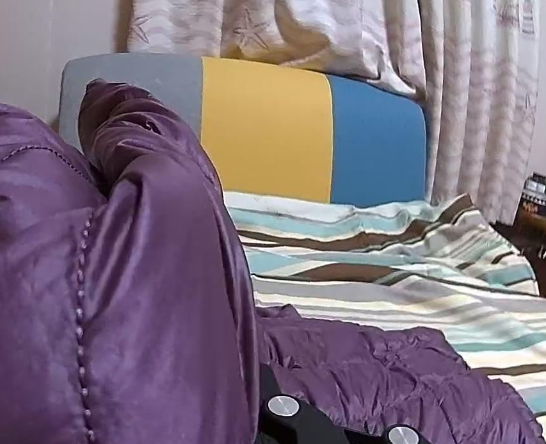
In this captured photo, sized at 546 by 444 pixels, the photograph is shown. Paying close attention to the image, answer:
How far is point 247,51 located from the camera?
1.14 meters

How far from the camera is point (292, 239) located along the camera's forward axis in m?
0.98

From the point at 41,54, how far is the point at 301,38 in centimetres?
84.9

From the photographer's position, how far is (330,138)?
3.679 feet

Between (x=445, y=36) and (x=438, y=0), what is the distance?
0.425ft

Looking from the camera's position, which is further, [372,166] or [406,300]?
[372,166]

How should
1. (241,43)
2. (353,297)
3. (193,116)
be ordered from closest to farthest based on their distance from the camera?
(353,297), (193,116), (241,43)

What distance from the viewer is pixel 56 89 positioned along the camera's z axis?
44.41 inches

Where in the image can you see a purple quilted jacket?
(86, 332)

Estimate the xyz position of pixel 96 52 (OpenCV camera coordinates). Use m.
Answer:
(-0.550, -0.570, 1.127)

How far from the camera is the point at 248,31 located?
1.11 metres

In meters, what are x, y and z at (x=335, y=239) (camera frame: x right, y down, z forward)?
(0.166, 0.046, 1.040)

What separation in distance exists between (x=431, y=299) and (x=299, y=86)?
77.2 cm

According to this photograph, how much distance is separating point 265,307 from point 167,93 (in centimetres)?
74.4

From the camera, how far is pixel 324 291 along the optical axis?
20.83 inches

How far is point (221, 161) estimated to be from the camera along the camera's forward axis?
1.02 m

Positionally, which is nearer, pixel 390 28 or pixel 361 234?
pixel 361 234

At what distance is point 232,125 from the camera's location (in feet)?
3.37
